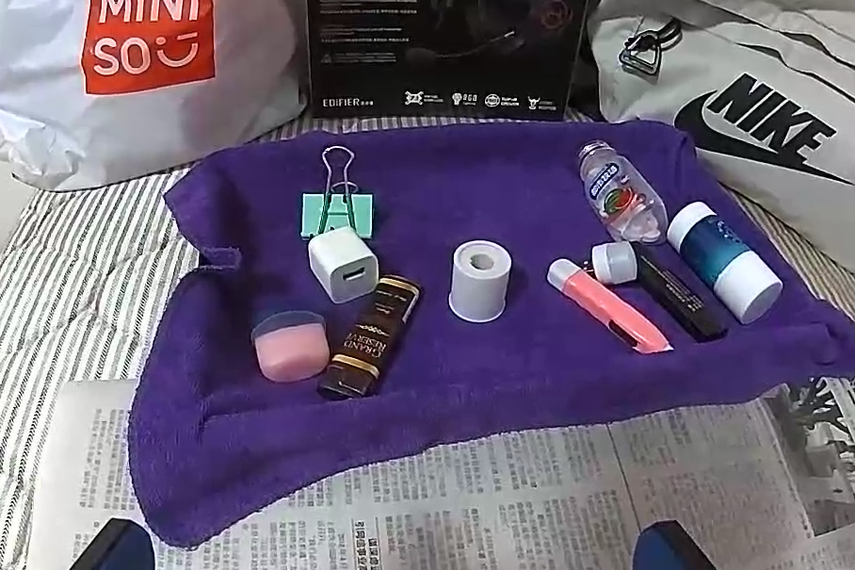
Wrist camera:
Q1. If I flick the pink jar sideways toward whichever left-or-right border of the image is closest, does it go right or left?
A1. Left.

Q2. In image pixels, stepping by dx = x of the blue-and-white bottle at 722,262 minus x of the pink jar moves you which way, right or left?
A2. Right.

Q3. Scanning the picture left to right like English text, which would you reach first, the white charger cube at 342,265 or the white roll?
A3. The white charger cube.

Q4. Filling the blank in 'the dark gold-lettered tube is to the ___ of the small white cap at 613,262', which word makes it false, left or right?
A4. Right.

